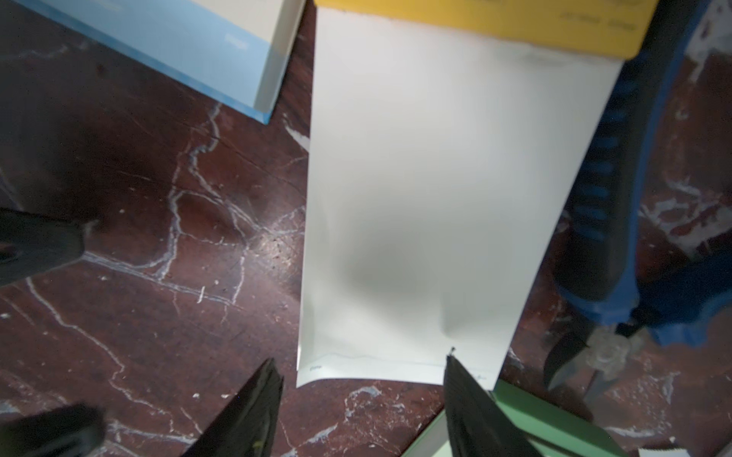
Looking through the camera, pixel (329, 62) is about 0.08 meters away.
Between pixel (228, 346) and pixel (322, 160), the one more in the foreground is pixel (322, 160).
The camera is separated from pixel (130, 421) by 0.14 meters.
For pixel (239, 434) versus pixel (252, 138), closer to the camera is pixel (239, 434).
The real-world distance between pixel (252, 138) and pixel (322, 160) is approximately 0.03 meters.
